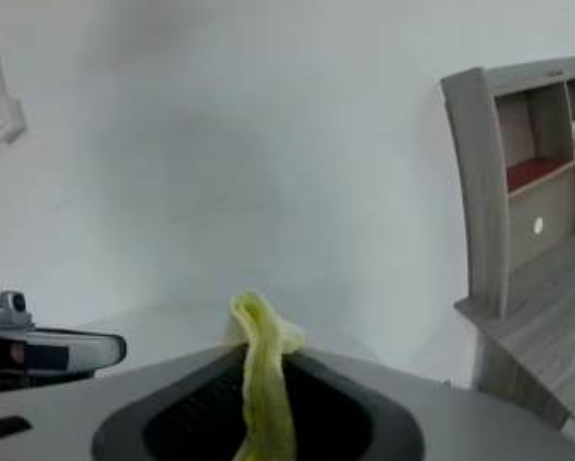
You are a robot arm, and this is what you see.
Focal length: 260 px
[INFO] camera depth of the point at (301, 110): 49.5 cm.
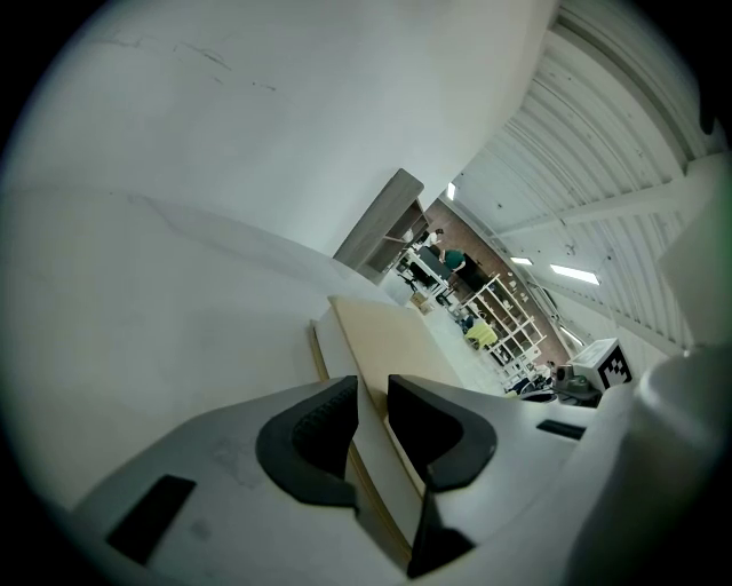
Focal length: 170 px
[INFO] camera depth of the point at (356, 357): 11.9 cm.
